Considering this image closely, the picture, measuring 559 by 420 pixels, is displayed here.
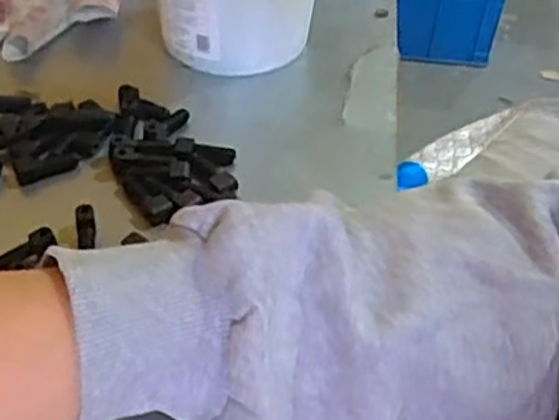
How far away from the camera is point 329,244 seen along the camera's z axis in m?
0.288

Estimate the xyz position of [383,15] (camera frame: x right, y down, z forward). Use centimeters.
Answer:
(7.6, -14.2, 58.4)

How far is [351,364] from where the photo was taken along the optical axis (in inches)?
11.19

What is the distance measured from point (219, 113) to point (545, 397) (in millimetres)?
261

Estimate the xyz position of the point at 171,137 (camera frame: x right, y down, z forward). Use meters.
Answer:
(-0.063, -0.043, 0.456)

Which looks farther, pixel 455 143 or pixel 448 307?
pixel 455 143

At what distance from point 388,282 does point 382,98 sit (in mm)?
223

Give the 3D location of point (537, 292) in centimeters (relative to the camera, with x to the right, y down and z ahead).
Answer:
(9.6, 3.1, 30.5)

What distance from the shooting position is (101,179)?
0.437 metres

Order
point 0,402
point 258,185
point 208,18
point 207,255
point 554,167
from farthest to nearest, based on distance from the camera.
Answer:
point 554,167, point 208,18, point 258,185, point 207,255, point 0,402

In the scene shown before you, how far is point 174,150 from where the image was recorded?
0.444 m

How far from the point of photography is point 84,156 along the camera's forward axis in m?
0.449

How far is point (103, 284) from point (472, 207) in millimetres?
160

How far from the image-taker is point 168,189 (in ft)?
1.375

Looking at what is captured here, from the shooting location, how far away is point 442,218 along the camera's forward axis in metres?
0.324

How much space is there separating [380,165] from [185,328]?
21.9 cm

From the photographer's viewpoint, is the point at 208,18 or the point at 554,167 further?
the point at 554,167

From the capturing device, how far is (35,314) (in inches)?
9.85

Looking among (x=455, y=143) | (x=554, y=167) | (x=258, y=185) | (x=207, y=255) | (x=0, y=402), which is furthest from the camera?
(x=554, y=167)

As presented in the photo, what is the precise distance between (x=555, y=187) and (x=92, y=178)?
0.794ft

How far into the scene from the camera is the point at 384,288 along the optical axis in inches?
11.65

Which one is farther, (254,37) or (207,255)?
(254,37)

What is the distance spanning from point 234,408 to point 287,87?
0.921ft
